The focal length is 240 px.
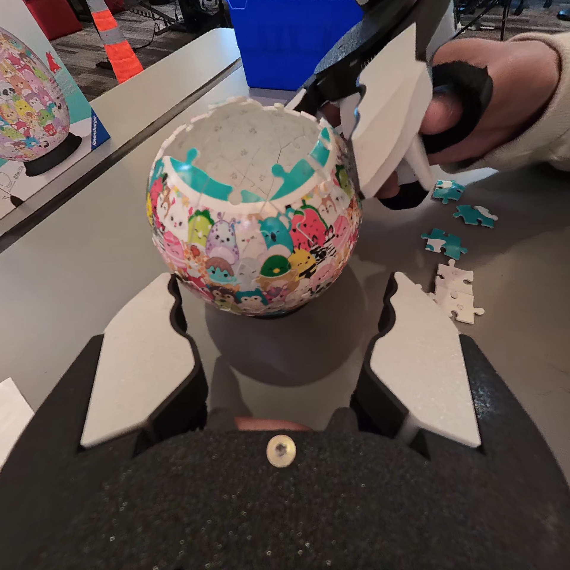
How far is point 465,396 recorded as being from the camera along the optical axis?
0.207ft

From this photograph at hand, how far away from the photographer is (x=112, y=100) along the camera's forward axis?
0.412 meters

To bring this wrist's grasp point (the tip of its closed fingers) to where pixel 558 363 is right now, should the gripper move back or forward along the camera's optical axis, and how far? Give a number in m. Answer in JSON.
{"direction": "forward", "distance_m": 0.025}

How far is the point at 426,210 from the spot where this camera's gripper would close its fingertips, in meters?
0.193

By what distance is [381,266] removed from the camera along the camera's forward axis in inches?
8.52

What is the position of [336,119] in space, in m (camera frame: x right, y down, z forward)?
(0.040, -0.128, 0.185)

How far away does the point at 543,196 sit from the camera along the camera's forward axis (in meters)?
0.248

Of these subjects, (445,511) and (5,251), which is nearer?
(445,511)

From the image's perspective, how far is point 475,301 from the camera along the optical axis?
195 millimetres

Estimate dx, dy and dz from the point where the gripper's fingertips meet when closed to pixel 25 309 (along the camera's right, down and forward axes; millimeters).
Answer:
(-229, 31, 69)

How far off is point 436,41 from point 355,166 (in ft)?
0.208

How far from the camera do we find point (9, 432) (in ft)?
0.536

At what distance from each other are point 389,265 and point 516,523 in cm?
19.1

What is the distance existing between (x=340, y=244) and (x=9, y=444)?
0.819ft

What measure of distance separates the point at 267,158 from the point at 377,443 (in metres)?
0.104

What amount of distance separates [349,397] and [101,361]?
0.146 metres

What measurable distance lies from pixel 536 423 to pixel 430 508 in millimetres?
180

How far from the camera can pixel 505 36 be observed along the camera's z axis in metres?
2.125

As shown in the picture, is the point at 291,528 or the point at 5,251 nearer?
the point at 291,528

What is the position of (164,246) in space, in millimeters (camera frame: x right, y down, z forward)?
(-59, -19, 117)

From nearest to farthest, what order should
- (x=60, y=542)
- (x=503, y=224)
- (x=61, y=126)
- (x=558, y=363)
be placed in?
(x=60, y=542) → (x=558, y=363) → (x=503, y=224) → (x=61, y=126)

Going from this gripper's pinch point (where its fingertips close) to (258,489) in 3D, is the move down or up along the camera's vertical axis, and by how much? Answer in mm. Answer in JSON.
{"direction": "down", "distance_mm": 47}

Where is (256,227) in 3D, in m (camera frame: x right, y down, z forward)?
(-0.012, -0.023, 0.098)

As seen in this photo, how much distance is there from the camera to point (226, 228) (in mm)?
99

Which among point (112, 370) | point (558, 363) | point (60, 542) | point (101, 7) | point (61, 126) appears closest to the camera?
point (60, 542)

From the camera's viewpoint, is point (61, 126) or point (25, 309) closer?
point (25, 309)

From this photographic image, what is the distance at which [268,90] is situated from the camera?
0.400 m
